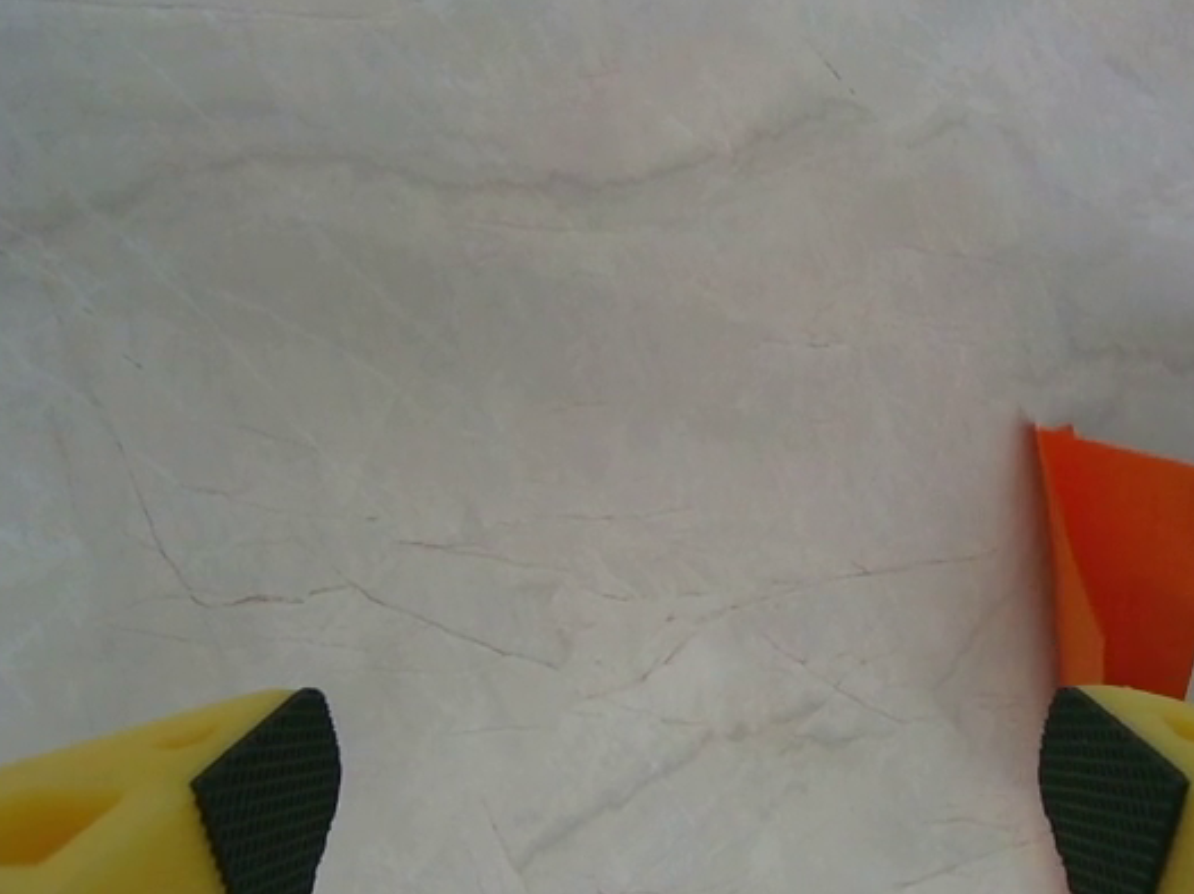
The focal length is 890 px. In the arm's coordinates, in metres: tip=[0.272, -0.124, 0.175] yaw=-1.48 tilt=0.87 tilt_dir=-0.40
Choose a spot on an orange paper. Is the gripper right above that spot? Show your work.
Orange paper: pixel (1138, 520)
Spot straight below the gripper: (380, 693)
Offset right in the picture: about 0.242 m
Offset up in the picture: about 0.054 m
Picture right, in the arm's axes = (cos(yaw), sin(yaw)) = (cos(-1.48), sin(-1.48)) = (0.091, -0.996)
Picture up, in the arm's axes = (-sin(yaw), cos(yaw)) = (0.996, 0.091)
Move = offset right * picture right + offset up * picture up = 0.242 * (0.091, -0.996) + 0.054 * (0.996, 0.091) = (0.076, -0.236) m
Goal = tip + move = (0.272, -0.124) + (0.076, -0.236) = (0.348, -0.360) m
Length of the move = sqrt(0.076^2 + (-0.236)^2) = 0.248 m
Lined up (within 0.02 m)? 0.248 >= 0.02, so no
